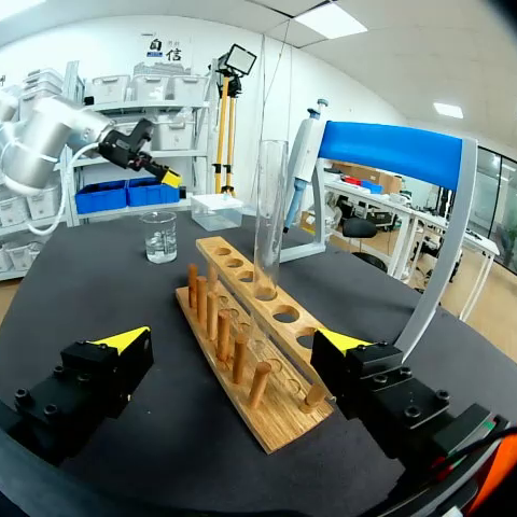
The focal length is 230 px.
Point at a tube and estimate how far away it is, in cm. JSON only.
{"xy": [274, 150], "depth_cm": 14.0}
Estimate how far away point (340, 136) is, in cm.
28.2
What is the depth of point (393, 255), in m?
1.500
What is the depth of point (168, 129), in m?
1.484
